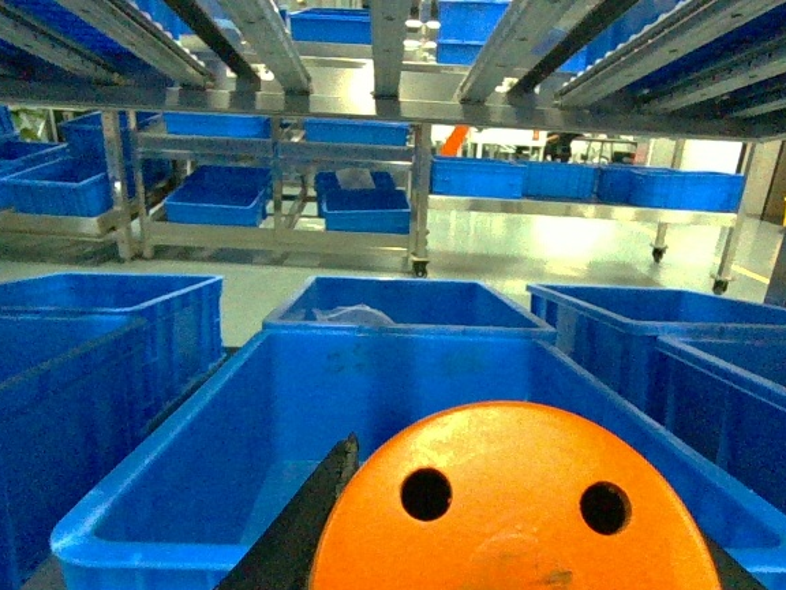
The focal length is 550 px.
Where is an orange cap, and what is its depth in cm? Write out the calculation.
Position in the image: (513, 548)
Edge pixels: (324, 528), (697, 528)
Size in pixels = 697 - 324 = 373 px
Actual size ~ 4.3 cm
Depth = focal length * actual size / size in pixels = 550 * 4.3 / 373 = 6.3 cm
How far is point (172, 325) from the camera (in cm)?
81.3
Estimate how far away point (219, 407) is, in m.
0.410
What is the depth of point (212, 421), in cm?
39.4
